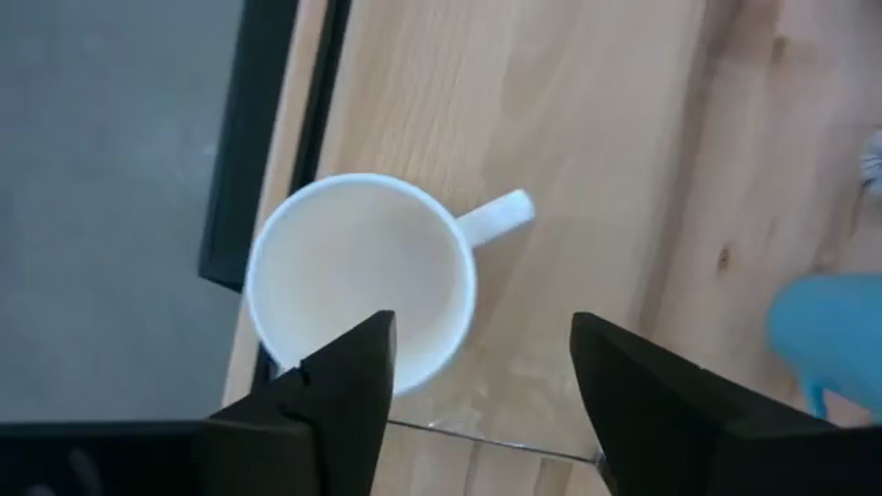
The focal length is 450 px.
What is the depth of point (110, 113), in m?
1.118
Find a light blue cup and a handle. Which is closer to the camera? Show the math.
Light blue cup: pixel (824, 312), depth ≈ 26.1 cm
Handle: pixel (498, 218), depth ≈ 18.0 cm
Depths: 18.0 < 26.1
Closer to the camera: handle
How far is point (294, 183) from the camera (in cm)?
27.8
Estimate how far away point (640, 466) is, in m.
0.077
